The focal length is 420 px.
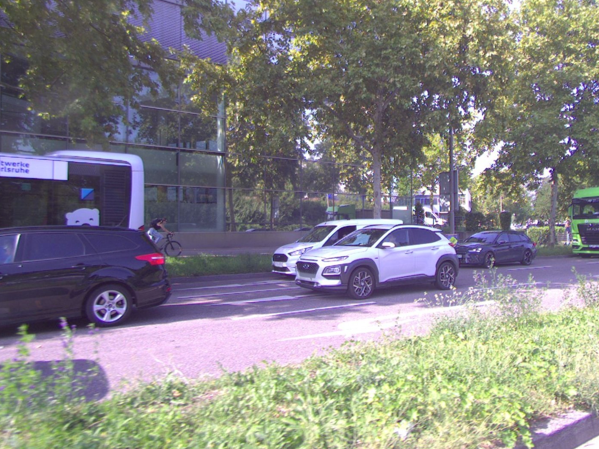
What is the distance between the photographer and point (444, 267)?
1002 cm

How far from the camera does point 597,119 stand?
2079 centimetres

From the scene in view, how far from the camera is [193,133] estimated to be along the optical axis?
110ft

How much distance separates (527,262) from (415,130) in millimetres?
7172

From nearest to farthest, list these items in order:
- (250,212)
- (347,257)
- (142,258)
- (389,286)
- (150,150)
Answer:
(142,258) → (347,257) → (389,286) → (150,150) → (250,212)

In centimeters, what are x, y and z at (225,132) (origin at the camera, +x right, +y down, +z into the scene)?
(-500, -605, 2900)

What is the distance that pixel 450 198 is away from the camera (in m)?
20.0

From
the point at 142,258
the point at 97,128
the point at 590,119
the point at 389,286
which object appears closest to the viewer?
the point at 142,258

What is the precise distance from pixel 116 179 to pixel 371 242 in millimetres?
5611

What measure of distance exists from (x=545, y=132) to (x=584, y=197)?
13.1 ft

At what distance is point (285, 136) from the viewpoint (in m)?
15.4

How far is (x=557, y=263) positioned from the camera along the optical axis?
16.6 m

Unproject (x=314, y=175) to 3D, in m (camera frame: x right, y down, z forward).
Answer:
(1.45, -4.57, 40.43)

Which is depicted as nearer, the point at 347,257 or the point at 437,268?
the point at 347,257

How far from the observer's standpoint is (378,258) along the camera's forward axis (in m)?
9.00

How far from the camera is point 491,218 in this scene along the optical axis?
37831 millimetres

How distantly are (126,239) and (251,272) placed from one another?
7046mm

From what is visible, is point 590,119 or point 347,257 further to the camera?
point 590,119

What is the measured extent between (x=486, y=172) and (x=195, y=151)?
63.2 feet

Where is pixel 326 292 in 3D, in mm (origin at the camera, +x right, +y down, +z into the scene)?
(592, 1434, 9322)

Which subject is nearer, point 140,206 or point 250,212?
point 140,206

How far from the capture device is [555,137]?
20.8 meters

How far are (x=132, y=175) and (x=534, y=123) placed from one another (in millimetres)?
19408
